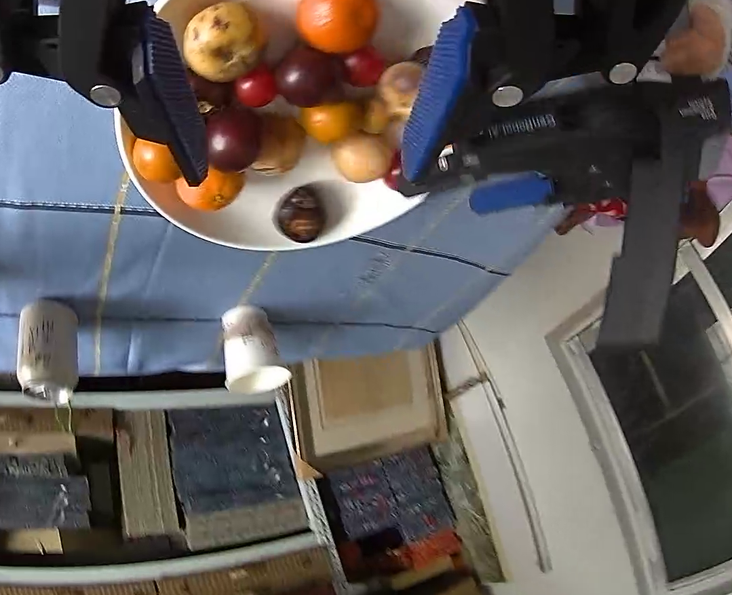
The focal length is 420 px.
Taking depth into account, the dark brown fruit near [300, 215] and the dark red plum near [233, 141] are 0.112 m apart.
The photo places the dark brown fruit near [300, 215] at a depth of 0.319 m.
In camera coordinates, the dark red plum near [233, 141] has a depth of 0.211 m.
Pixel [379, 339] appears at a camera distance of 0.670 m.
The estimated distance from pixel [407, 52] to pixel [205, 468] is 1.231 m.
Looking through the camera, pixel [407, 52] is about 0.247 m away.
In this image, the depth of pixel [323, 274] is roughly 0.463 m.
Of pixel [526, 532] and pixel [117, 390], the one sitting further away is pixel [526, 532].
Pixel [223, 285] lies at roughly 0.415 m from the camera.
